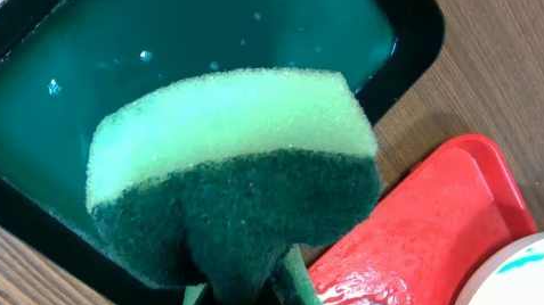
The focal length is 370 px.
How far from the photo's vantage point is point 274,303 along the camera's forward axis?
7.6 cm

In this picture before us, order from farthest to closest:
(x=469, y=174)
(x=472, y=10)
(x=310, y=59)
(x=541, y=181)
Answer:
(x=541, y=181) > (x=469, y=174) > (x=472, y=10) > (x=310, y=59)

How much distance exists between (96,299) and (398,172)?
0.814 ft

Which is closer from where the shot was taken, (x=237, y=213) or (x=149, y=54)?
(x=237, y=213)

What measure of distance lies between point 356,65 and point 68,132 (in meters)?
0.198

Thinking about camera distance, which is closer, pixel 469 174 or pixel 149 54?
pixel 149 54

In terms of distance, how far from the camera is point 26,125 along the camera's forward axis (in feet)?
0.666

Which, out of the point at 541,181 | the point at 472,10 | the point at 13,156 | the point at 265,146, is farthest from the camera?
the point at 541,181

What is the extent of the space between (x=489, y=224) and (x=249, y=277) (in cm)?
35.1

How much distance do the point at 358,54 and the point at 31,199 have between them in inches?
9.32

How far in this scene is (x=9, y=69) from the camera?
0.195 metres

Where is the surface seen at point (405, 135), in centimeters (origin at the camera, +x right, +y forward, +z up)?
(10.6, 30.6, 1.3)

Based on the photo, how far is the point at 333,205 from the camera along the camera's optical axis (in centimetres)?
7.8

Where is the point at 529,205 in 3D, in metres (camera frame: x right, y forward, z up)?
(0.250, 0.377, -0.052)

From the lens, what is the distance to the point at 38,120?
0.205 meters

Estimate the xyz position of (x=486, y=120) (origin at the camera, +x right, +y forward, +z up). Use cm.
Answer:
(18.3, 33.4, 2.8)

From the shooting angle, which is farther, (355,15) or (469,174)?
(469,174)

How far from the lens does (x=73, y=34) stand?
204mm

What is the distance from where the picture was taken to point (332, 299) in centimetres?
30.9

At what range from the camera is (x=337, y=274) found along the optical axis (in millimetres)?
306

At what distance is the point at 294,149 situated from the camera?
0.070 metres

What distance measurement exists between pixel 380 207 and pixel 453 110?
10.1 cm

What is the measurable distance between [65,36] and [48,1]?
20 millimetres
